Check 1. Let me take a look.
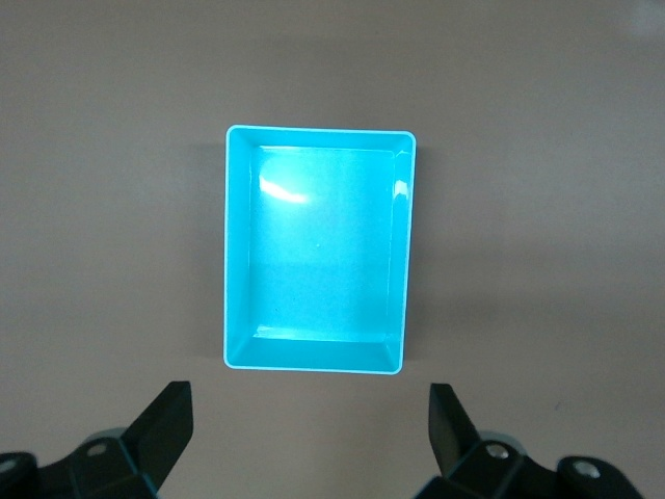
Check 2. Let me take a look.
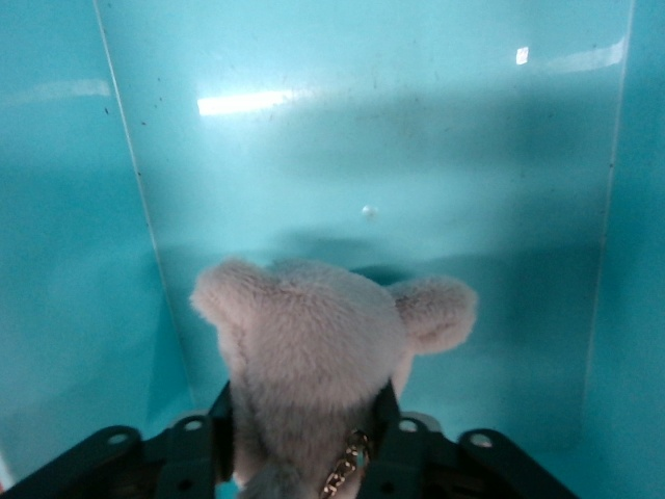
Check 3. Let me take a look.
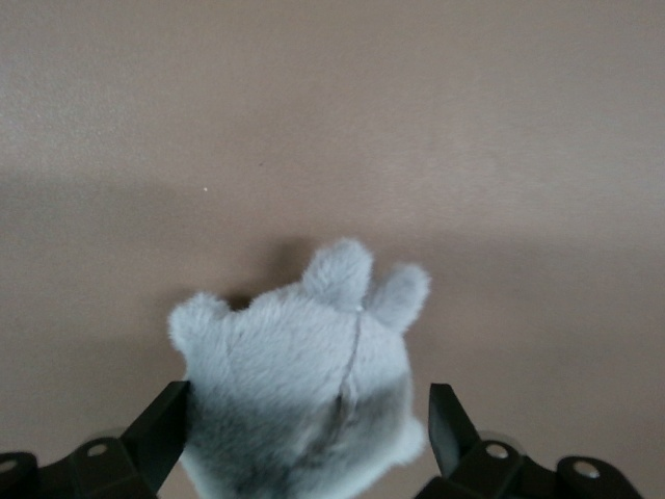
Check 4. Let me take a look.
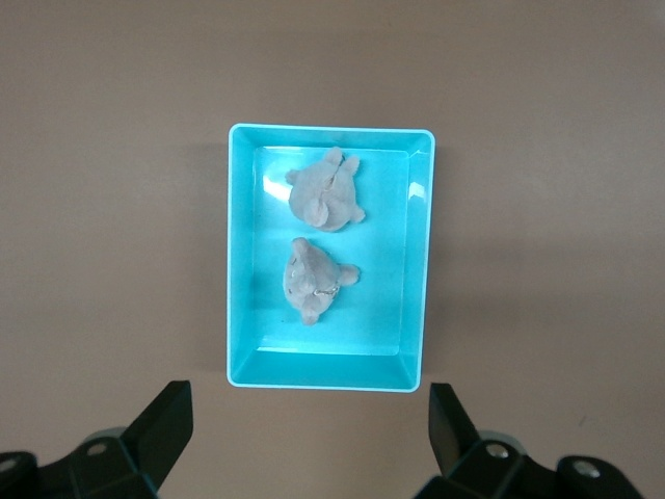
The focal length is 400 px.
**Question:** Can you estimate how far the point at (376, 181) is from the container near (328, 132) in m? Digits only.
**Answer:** 0.124

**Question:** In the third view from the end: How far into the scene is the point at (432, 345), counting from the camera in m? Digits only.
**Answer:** 0.171

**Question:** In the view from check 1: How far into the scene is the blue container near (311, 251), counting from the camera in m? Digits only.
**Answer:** 0.625

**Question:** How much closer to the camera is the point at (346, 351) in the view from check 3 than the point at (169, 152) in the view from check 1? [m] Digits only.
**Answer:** 0.470

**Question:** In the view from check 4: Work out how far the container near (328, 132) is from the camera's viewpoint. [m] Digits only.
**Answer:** 0.479

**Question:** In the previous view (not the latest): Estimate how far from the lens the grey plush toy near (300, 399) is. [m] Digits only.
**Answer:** 0.131

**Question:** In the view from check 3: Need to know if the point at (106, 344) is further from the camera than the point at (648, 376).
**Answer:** No

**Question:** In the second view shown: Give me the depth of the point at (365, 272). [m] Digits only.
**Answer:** 0.199

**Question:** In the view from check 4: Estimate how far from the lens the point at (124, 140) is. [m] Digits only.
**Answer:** 0.564

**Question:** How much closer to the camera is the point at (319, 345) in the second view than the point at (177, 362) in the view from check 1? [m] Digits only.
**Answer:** 0.504

